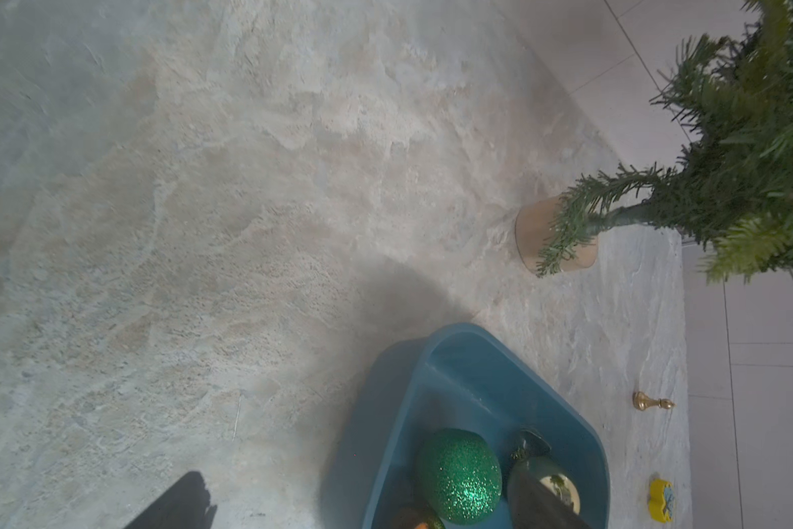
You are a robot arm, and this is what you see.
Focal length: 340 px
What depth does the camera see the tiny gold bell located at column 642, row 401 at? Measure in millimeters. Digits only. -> 475
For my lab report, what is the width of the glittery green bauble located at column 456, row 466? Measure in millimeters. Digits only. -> 54
